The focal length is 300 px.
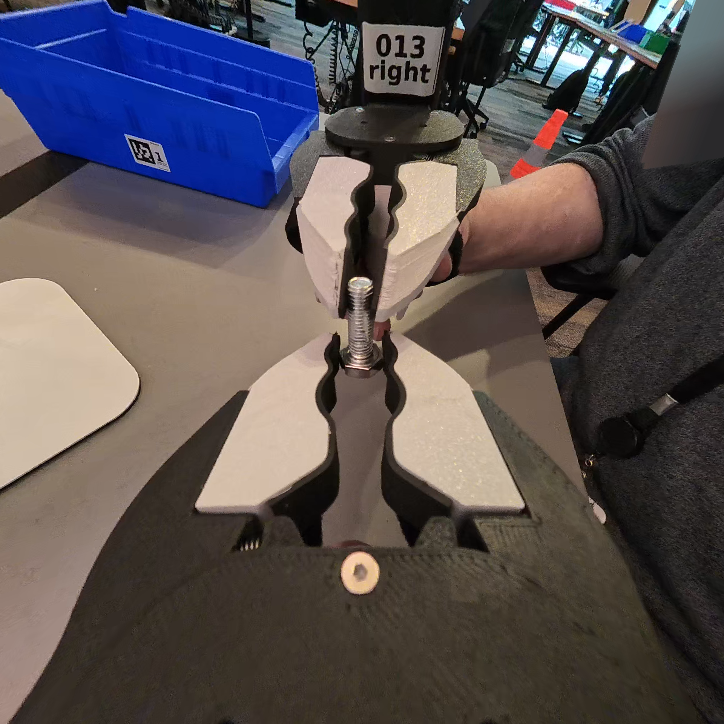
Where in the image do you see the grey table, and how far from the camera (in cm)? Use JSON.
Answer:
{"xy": [196, 274], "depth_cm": 30.1}

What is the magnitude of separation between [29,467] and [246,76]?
52.6 centimetres

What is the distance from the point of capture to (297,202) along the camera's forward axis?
0.418 ft

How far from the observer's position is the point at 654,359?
23.0 cm

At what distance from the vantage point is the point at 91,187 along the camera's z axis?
0.341 metres

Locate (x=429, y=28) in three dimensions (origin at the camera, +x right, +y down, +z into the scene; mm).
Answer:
(31, -154, 141)

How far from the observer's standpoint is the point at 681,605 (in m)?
0.198

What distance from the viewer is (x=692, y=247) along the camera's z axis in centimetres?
22.6

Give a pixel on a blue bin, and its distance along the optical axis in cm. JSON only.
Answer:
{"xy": [176, 98], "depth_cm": 28.8}

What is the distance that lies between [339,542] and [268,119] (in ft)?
1.831

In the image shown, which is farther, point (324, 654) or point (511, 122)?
point (511, 122)

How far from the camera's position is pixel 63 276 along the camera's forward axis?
27.0 centimetres

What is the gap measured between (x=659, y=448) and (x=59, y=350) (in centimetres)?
44.2

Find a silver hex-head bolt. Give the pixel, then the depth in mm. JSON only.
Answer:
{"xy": [360, 325], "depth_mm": 110}

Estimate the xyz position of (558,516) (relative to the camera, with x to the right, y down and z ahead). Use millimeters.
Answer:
(39, 31, 61)

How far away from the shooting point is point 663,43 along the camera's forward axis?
2.662 m

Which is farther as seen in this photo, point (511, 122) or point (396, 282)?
point (511, 122)

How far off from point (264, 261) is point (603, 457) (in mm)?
364

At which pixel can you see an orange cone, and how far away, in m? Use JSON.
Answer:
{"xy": [542, 144], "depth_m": 1.260}

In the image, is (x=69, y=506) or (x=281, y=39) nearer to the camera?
(x=69, y=506)

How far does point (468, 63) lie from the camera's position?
2.233 metres
